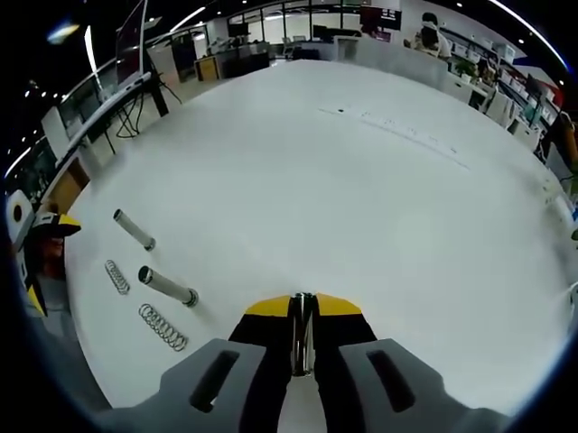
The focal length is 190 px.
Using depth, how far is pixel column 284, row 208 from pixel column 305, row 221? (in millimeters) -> 25 millimetres or so.
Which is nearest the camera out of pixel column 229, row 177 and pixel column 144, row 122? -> The nearer one is pixel column 229, row 177.
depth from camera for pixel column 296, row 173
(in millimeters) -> Looks like 212 millimetres.
